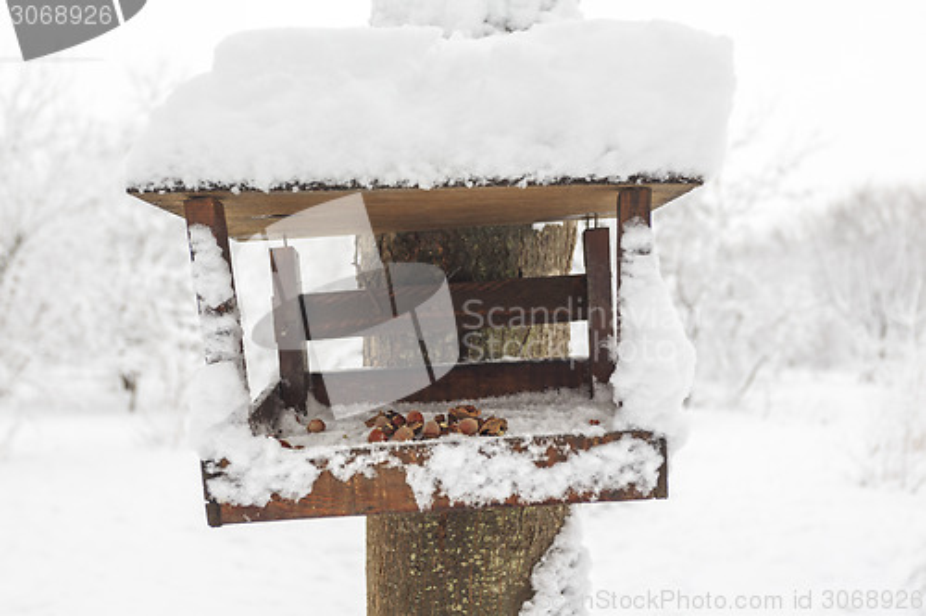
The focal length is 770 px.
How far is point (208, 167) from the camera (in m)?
0.57
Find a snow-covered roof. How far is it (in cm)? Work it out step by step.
Location: (445, 110)
Edges: (150, 126), (728, 93)
Span in the image = √((728 − 150)² + (126 − 93)²) = 579 px
Actual span ≈ 43.9 cm
Depth = focal length × actual span ÷ span in the image = 770 × 43.9 ÷ 579 = 58.4 cm
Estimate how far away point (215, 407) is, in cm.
60.3
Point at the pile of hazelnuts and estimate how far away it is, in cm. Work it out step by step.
Location: (434, 426)
Edges: (367, 426), (506, 422)
Span in the image = √((506 − 367)² + (426 − 422)²) = 139 px
Actual span ≈ 12.8 cm
Depth = focal length × actual span ÷ span in the image = 770 × 12.8 ÷ 139 = 70.9 cm
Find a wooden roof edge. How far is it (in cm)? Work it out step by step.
Location: (404, 185)
Edges: (126, 191), (699, 180)
Span in the image = √((699 − 126)² + (191 − 180)²) = 573 px
Actual span ≈ 44.6 cm
Depth = focal length × actual span ÷ span in the image = 770 × 44.6 ÷ 573 = 59.9 cm
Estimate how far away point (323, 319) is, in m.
0.81
